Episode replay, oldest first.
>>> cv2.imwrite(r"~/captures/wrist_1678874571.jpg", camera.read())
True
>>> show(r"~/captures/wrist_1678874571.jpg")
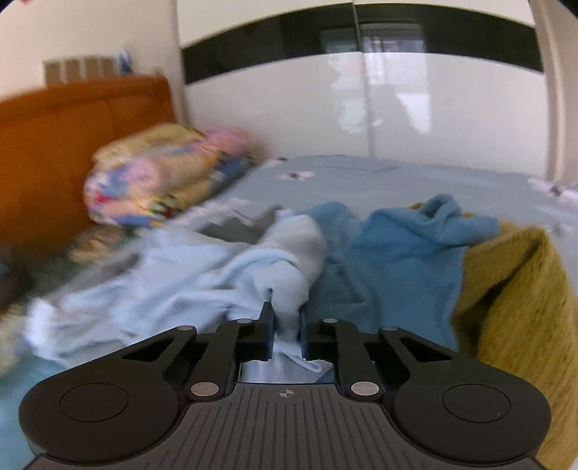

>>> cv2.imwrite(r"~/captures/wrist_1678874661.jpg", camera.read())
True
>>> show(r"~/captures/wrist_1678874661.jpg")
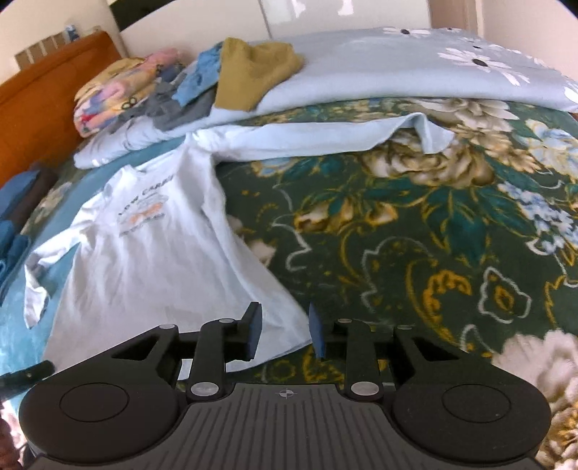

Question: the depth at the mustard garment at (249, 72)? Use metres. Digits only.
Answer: 0.464

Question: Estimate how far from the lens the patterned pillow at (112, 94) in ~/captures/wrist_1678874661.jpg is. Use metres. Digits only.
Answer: 0.899

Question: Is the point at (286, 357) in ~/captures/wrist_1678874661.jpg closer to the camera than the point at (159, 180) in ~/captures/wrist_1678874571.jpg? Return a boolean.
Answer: True

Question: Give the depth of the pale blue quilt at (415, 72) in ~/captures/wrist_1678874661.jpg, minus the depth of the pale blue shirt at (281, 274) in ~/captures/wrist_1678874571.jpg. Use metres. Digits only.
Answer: 0.262

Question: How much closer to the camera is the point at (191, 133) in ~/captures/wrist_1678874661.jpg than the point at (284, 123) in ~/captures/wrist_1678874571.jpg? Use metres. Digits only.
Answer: 0.834

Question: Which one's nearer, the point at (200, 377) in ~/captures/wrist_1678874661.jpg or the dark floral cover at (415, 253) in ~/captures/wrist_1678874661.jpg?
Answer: point at (200, 377) in ~/captures/wrist_1678874661.jpg

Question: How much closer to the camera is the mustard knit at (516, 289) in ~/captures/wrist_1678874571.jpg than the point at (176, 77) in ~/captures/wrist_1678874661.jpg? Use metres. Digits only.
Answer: 1.125

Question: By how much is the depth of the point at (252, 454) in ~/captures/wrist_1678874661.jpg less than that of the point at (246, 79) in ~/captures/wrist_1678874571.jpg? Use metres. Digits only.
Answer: 1.249

